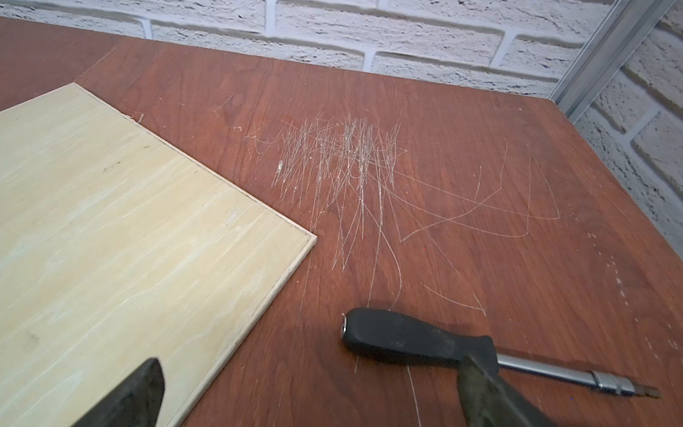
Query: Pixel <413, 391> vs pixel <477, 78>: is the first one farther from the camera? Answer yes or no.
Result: No
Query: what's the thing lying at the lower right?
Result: It's a screwdriver with a black handle and a metal shaft.
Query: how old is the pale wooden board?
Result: Can't tell its age from a photo.
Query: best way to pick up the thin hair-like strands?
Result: Gather them into a bunch first and pinch gently, since single strands are easy to miss.
